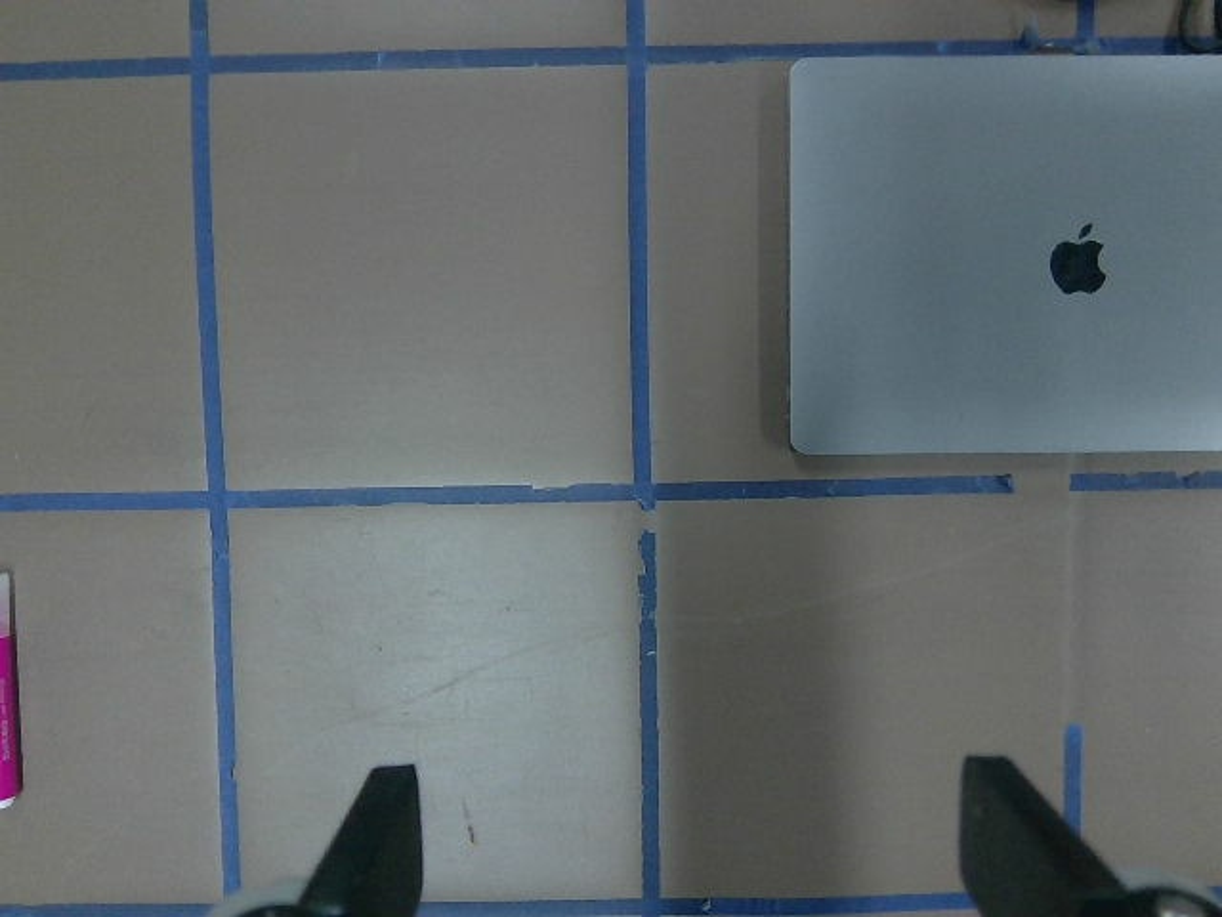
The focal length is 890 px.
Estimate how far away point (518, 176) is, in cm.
48.9
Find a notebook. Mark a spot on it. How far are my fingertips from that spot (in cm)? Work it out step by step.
Where the fingertips would meet: pixel (684, 779), depth ≈ 16.0 cm
Notebook: pixel (1014, 251), depth ≈ 47.9 cm
Forward = object depth - fingertip depth = 47.9 - 16.0 = 31.9 cm
Right of the fingertips ≈ 20.3 cm
Down from the fingertips ≈ -17.2 cm
Straight-line distance = √(forward² + right² + down²) = √(31.9² + 20.3² + (-17.2)²) = 41.5 cm
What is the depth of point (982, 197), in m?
0.48
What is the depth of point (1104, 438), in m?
0.48
